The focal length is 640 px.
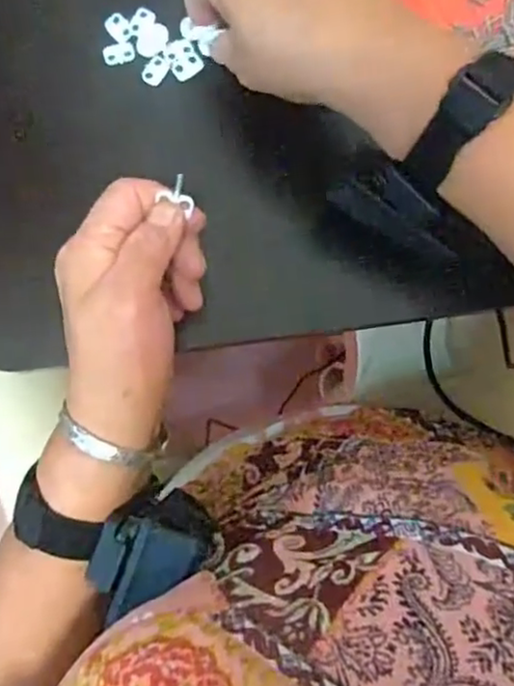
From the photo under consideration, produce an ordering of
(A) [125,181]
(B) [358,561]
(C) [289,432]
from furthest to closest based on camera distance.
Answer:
(C) [289,432] → (A) [125,181] → (B) [358,561]

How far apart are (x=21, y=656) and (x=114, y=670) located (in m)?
0.095

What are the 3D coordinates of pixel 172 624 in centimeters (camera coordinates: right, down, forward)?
(-3.2, 10.3, 25.0)

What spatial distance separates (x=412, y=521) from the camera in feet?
0.878

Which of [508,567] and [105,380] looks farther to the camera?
[105,380]

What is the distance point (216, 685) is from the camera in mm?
230

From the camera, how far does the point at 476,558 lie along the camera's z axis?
0.781 ft

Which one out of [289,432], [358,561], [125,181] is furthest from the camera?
[289,432]

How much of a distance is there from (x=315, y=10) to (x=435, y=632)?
10.13 inches

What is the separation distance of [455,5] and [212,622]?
1.224ft

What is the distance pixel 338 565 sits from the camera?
0.260 meters

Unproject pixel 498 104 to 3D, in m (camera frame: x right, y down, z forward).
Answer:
(0.104, -0.104, 0.271)

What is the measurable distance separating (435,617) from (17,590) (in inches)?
7.75

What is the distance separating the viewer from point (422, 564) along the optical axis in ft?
0.805

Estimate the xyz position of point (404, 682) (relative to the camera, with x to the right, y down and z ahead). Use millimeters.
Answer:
(45, 104, 215)

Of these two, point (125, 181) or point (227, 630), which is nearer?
point (227, 630)

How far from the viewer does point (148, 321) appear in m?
0.277

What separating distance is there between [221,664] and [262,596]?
31 millimetres

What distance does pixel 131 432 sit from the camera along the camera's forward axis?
0.298 metres

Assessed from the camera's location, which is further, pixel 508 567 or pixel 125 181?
pixel 125 181

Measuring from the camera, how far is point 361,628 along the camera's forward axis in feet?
0.765

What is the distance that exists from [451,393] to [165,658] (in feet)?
1.255

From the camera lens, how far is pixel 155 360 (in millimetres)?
287
